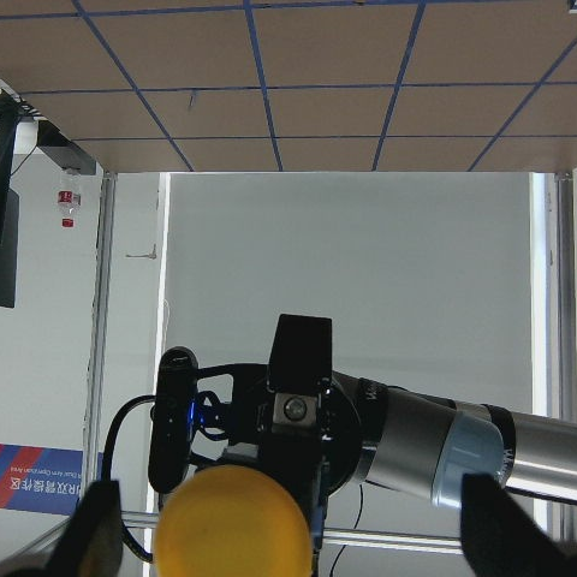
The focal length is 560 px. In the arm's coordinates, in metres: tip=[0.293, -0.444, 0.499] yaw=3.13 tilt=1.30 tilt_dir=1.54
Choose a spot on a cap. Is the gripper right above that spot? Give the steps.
Cap: pixel (233, 527)
Where the gripper would land: above the image
Offset right in the image ≈ -0.015 m
Offset up in the image ≈ -0.013 m
Image right, in the arm's axes = (cos(yaw), sin(yaw)) = (cos(3.13), sin(3.13)) = (-1.000, 0.012)
Image up, in the arm's axes = (-sin(yaw), cos(yaw)) = (-0.012, -1.000)
Move = offset right * image right + offset up * image up = -0.015 * (-1.000, 0.012) + (-0.013) * (-0.012, -1.000) = (0.015, 0.013) m
New position = tip + move = (0.293, -0.444) + (0.015, 0.013) = (0.308, -0.431) m
Distance to move = sqrt(0.015^2 + 0.013^2) = 0.01985 m
Lined up (within 0.02 m)? 0.01985 < 0.02, so yes
